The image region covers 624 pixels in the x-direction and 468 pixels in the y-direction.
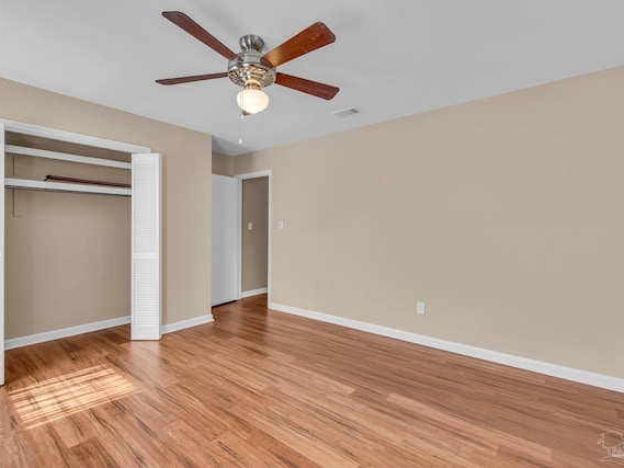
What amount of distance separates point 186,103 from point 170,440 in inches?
115

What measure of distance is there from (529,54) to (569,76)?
2.09ft

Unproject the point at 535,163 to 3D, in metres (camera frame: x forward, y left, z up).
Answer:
(2.84, -1.97, 0.62)

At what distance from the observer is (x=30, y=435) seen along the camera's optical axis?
192 cm

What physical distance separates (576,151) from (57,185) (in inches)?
190

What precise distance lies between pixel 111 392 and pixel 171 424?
732mm

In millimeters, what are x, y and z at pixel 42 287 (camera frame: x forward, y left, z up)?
(3399, 2910, -579)

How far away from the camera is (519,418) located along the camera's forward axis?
7.13 feet

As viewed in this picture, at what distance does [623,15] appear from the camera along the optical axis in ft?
6.31

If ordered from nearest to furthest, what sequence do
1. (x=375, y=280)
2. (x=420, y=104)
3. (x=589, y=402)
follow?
1. (x=589, y=402)
2. (x=420, y=104)
3. (x=375, y=280)

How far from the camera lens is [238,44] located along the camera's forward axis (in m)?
2.22

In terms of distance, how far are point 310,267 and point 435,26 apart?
3.16 metres

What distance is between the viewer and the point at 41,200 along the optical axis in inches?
133

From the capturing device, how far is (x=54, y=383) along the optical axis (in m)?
2.56

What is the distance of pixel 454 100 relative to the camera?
3156mm

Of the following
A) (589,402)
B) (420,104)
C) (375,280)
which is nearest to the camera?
(589,402)

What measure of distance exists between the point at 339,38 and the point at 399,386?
104 inches

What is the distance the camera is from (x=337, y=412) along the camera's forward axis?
2.21 metres

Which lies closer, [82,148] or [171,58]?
[171,58]

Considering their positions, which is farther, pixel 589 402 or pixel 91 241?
pixel 91 241

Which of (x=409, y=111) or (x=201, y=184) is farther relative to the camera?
(x=201, y=184)

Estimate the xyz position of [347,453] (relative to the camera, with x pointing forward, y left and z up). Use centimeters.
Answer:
(182, -20, -125)

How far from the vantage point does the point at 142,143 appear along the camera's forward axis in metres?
3.65
